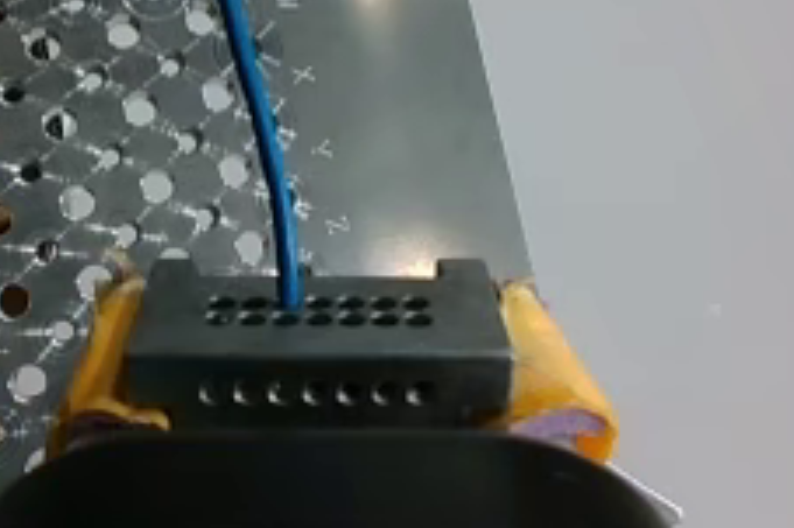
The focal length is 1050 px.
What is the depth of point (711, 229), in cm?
30.5
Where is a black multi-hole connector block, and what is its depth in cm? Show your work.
Position in the image: (386, 358)
Opposite edges: (131, 342), (505, 342)
Size in the image = 505 − 131 = 374 px
Physical size ≈ 3.9 cm
Distance = focal length × physical size ÷ size in the image = 1050 × 3.9 ÷ 374 = 10.9 cm
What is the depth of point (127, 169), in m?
0.261
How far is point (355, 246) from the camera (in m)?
0.271
